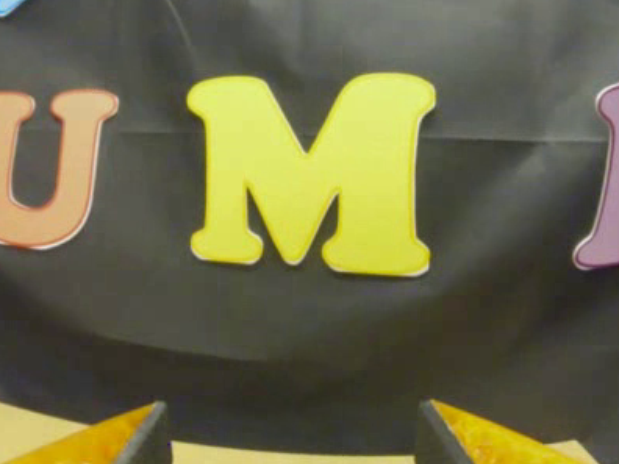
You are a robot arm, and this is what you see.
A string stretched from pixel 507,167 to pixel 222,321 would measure 19.1 in.
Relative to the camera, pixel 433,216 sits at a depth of 26.5 in.
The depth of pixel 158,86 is 28.5 in.
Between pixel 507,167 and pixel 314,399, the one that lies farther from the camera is pixel 314,399.
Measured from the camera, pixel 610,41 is 23.7 in away.
